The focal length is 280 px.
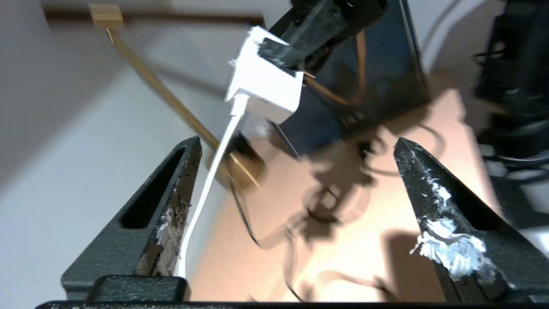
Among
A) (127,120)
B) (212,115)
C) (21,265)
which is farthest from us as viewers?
(212,115)

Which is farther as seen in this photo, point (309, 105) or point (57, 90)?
point (309, 105)

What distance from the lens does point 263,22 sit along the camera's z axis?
0.602 m

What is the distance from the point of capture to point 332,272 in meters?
0.455

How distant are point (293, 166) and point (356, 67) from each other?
266 mm

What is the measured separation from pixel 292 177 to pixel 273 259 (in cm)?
19.6

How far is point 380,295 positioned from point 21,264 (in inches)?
19.14

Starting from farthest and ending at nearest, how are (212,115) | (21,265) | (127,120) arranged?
(212,115) > (127,120) > (21,265)

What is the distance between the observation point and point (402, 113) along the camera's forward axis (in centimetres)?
59.7

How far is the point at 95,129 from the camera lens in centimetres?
49.6

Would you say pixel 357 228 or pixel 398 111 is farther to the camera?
pixel 398 111

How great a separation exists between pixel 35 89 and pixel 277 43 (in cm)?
42.1

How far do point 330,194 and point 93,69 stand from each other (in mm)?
498

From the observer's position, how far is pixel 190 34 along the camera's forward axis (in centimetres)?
68.1

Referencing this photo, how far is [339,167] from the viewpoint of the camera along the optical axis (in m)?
0.595

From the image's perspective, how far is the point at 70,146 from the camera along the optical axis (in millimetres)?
458

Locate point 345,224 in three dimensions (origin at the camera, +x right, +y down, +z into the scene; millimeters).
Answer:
(128, 116, 499)

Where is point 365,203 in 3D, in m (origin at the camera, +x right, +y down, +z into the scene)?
(0.165, 0.080, 0.505)

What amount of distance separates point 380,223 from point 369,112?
247mm

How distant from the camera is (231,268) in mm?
581

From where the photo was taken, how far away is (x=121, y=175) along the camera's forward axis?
1.691 ft

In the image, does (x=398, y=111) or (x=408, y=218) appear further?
(x=398, y=111)

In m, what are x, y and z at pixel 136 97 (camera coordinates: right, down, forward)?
(-0.276, -0.123, 0.575)
